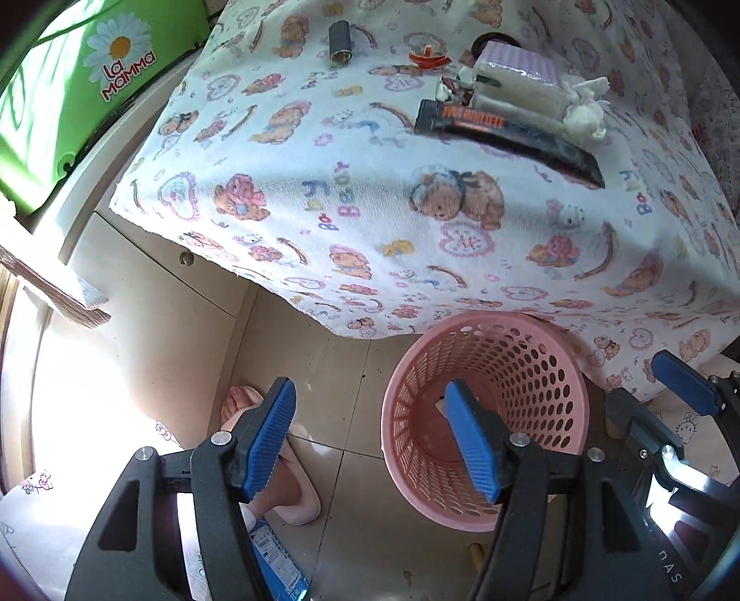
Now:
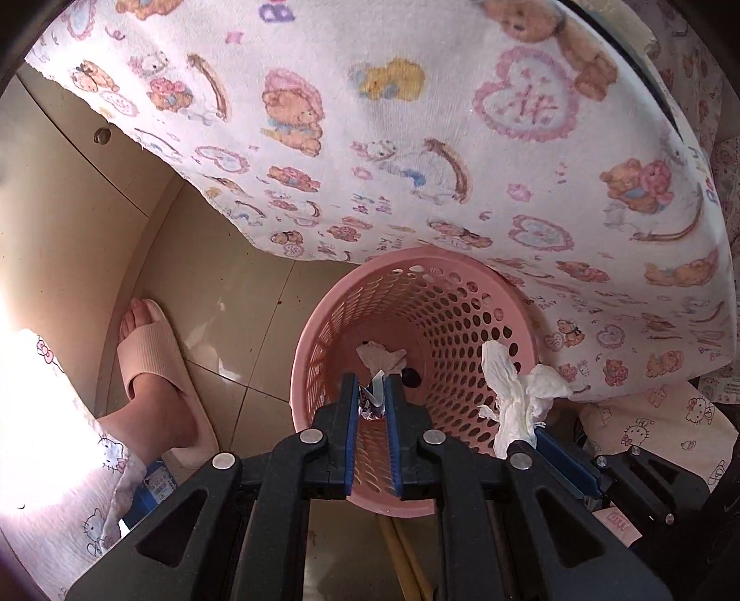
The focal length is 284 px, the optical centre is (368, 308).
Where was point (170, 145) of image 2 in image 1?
[264, 275]
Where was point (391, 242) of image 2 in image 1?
[443, 312]
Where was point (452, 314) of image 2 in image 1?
[508, 358]
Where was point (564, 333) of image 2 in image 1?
[602, 348]
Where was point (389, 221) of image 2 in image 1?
[431, 303]
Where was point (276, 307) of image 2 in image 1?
[361, 380]
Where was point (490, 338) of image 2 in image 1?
[542, 370]
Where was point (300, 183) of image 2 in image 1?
[363, 291]
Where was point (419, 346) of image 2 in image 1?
[489, 391]
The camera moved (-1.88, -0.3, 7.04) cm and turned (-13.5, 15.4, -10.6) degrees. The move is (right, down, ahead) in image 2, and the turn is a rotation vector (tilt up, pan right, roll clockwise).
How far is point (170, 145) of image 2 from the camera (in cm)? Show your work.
Same point in image 1: (264, 275)
Lens distortion: too large to triangulate
Depth by eye: about 11.6 cm
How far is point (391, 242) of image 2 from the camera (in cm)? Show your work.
Same point in image 1: (443, 312)
Lens distortion: small
Without the rotation = (443, 312) rotated by (13.5, -15.4, 10.6) degrees = (370, 252)
Parallax in x = 370 - 391 = -21 px
Pixels from centre = 370 - 368 = 2 px
Depth = (focal length * move right - pixels from centre * move ahead) / parallax = (284 * (-1.88) - 2 * 7.04) / (-21) = (-533.92 - 14.08) / (-21) = -548 / (-21) = 26.1 cm
